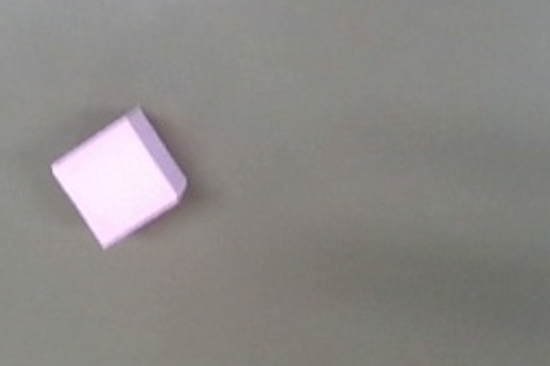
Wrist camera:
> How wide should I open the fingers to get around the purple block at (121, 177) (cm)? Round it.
Roughly 7 cm.
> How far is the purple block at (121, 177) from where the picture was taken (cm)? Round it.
Around 54 cm.
